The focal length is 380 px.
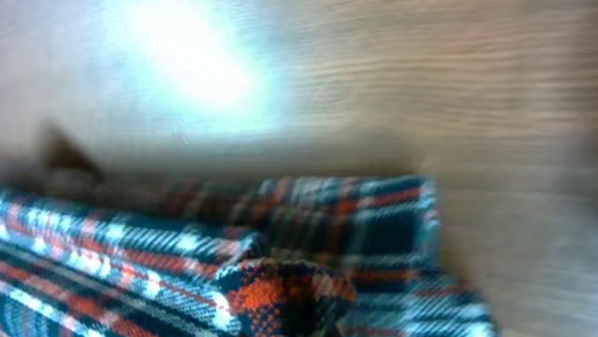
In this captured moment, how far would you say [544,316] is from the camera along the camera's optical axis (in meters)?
0.169

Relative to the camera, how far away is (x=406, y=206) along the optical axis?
0.592 feet

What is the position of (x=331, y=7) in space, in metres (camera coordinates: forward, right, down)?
(0.176, 0.015, -0.075)

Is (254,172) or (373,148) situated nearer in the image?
(373,148)

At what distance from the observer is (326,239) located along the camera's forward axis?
190 mm

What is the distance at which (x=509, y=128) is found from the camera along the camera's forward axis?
0.518ft

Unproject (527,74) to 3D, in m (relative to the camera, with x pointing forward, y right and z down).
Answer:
(0.151, 0.091, -0.037)

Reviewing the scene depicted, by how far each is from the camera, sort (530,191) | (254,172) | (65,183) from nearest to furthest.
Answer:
(530,191)
(254,172)
(65,183)

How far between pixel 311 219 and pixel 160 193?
111 mm

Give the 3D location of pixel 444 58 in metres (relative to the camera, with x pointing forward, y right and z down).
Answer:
(0.162, 0.062, -0.047)

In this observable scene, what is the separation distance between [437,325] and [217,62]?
0.174 m

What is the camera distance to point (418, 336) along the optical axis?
0.172 m

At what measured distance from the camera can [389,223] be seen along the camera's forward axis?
18.1 cm

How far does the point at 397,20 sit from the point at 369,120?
1.79 inches

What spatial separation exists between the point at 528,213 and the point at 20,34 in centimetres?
34.1

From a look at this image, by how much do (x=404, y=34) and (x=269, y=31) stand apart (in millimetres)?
67

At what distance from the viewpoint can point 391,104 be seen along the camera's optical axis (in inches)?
6.89

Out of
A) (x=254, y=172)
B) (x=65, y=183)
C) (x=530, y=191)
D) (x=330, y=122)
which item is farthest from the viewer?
(x=65, y=183)

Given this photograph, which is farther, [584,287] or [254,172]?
[254,172]

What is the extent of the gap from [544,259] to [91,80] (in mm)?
280

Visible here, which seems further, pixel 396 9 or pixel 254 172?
pixel 254 172

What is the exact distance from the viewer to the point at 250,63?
0.200 meters

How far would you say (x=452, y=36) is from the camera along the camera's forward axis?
0.521 feet
